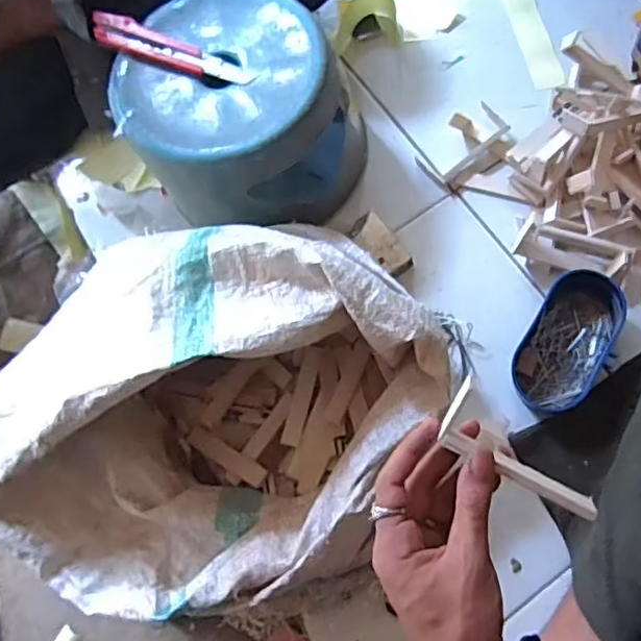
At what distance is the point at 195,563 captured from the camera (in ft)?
2.051

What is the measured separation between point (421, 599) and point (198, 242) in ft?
1.195

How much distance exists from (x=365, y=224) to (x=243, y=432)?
0.264m

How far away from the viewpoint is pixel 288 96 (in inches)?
24.21

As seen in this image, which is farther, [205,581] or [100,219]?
[100,219]

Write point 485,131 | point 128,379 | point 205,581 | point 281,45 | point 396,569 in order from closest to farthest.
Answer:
point 396,569
point 128,379
point 205,581
point 281,45
point 485,131

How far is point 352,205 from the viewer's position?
2.459ft

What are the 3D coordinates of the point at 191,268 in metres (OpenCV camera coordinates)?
(-0.106, -0.047, 0.561)

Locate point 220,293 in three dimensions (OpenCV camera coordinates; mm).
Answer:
(-81, -25, 554)

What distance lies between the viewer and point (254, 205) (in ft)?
2.273

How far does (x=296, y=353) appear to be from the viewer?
674mm

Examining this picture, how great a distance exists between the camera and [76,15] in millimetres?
793

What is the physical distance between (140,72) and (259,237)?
0.247 metres

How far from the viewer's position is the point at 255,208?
69.5 centimetres

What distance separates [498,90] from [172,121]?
1.276ft

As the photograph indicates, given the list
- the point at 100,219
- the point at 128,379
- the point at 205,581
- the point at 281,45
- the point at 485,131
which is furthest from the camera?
the point at 100,219

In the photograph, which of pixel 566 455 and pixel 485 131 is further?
pixel 485 131

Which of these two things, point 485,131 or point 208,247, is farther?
point 485,131

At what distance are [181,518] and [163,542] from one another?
66mm

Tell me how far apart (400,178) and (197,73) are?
25.1 cm

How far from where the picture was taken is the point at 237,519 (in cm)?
60.5

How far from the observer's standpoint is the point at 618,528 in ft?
1.680

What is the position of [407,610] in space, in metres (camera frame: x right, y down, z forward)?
(0.052, 0.165, 0.358)
